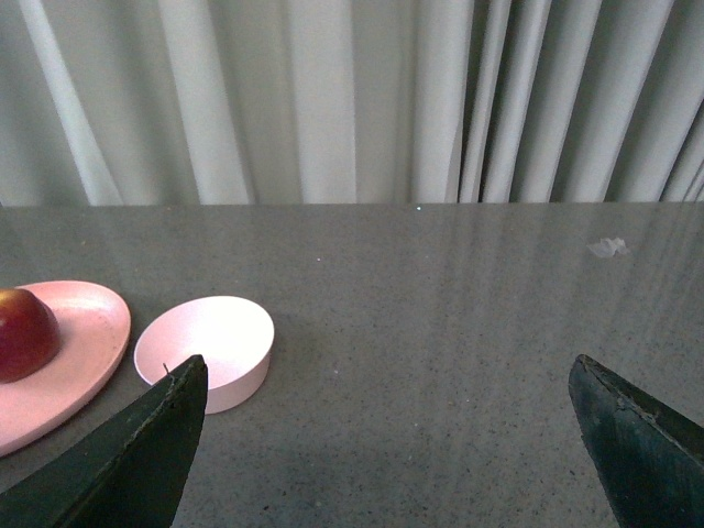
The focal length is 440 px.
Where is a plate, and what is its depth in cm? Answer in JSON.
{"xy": [91, 314], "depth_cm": 48.3}
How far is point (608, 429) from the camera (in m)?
0.086
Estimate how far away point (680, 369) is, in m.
0.415
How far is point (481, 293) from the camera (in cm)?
52.2
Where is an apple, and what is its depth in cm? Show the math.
Location: (30, 338)
Opposite edges: (30, 292), (30, 373)
Apparent span = 373 - 292 = 81 px
Real span ~ 7.7 cm
Distance = focal length * real span / apparent span = 440 * 7.7 / 81 = 41.8 cm
